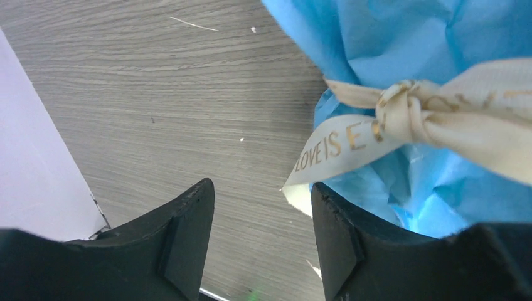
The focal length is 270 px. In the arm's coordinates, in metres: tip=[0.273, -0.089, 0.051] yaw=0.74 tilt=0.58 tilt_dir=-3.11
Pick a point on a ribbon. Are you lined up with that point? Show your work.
Ribbon: at (466, 116)
Spot straight below the gripper: (286, 155)
Offset right in the image ~ 0.074 m
Offset up in the image ~ 0.062 m
Image right, in the arm's axes = (cos(yaw), sin(yaw)) = (cos(0.74), sin(0.74)) = (0.738, 0.674)
Image up, in the arm's axes = (-sin(yaw), cos(yaw)) = (-0.674, 0.738)
Move = offset right * image right + offset up * image up = 0.074 * (0.738, 0.674) + 0.062 * (-0.674, 0.738) = (0.013, 0.096) m
Target = tip + move = (0.273, -0.089) + (0.013, 0.096) = (0.286, 0.007) m
Distance to move = sqrt(0.013**2 + 0.096**2) = 0.097 m
Lined up (within 0.02 m)? 0.097 >= 0.02, so no
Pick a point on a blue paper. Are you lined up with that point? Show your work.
Blue paper: at (376, 42)
Spot straight below the gripper: (286, 155)
Offset right in the image ~ 0.047 m
Offset up in the image ~ 0.076 m
Image right, in the arm's axes = (cos(yaw), sin(yaw)) = (cos(0.74), sin(0.74)) = (0.738, 0.674)
Image up, in the arm's axes = (-sin(yaw), cos(yaw)) = (-0.674, 0.738)
Move = offset right * image right + offset up * image up = 0.047 * (0.738, 0.674) + 0.076 * (-0.674, 0.738) = (-0.017, 0.088) m
Target = tip + move = (0.273, -0.089) + (-0.017, 0.088) = (0.256, -0.001) m
Distance to move = sqrt((-0.017)**2 + 0.088**2) = 0.090 m
Lined up (within 0.02 m)? 0.090 >= 0.02, so no
